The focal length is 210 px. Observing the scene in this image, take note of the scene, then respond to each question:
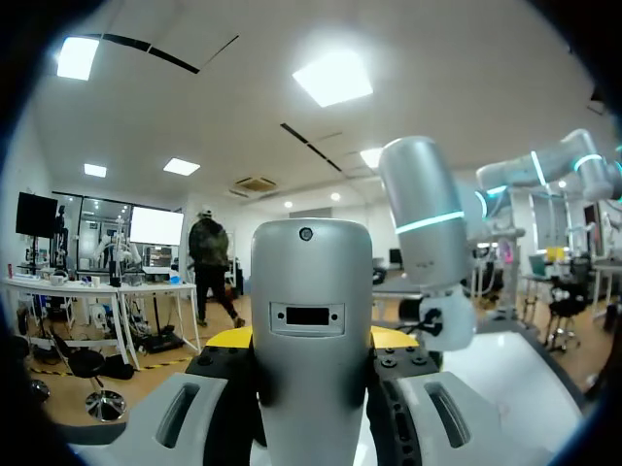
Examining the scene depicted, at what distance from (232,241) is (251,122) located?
11.430 ft

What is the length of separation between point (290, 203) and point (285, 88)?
3.825 meters

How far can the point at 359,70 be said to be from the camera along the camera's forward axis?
1315 mm

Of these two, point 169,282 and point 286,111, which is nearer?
point 169,282

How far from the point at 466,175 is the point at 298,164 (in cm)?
346.3

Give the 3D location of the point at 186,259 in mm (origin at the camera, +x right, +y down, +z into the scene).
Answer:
(-3024, 448, 4109)

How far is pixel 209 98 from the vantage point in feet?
5.266

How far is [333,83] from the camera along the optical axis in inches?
59.18

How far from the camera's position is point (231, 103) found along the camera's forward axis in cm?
177.2

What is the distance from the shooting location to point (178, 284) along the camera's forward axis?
157.2 cm

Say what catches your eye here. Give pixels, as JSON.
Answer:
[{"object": "inspection probe", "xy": [308, 282]}]

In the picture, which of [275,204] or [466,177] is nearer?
[466,177]

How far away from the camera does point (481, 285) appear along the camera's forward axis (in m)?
3.169

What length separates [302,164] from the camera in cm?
347.1

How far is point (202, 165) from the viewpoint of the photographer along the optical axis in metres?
3.113

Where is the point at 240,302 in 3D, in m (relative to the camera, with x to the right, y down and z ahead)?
(-1.654, 1.362, 4.171)

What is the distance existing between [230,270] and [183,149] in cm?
316.5

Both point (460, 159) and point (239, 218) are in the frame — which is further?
point (239, 218)
